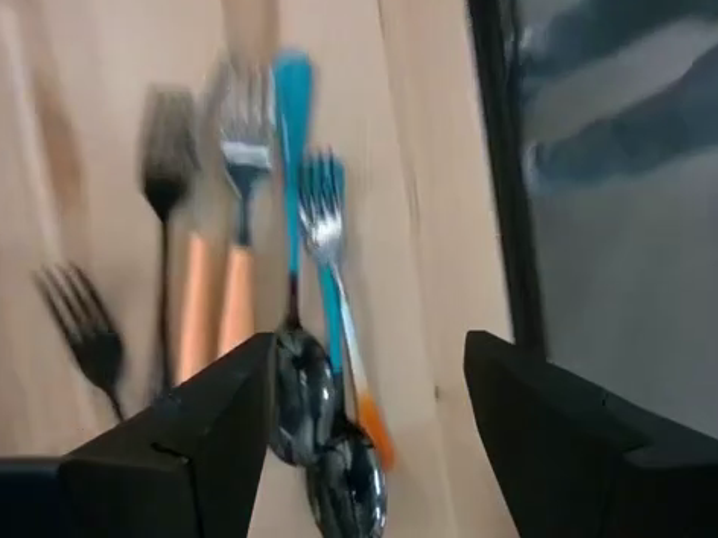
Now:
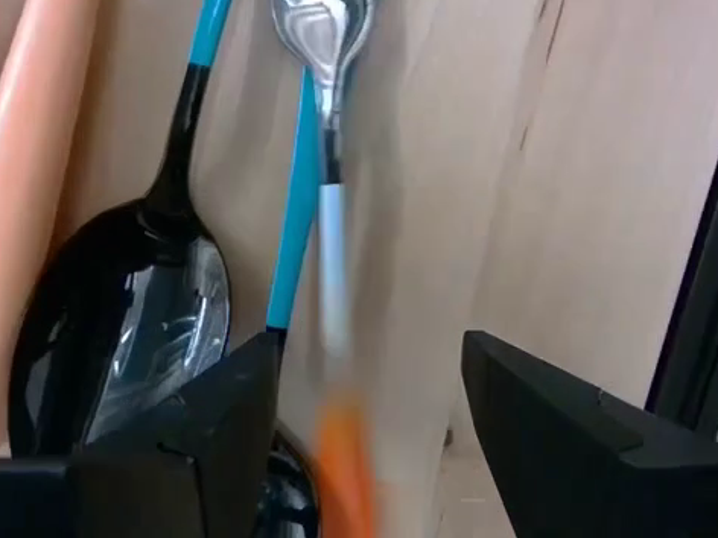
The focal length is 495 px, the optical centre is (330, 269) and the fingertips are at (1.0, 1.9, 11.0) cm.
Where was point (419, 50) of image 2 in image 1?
[368, 239]
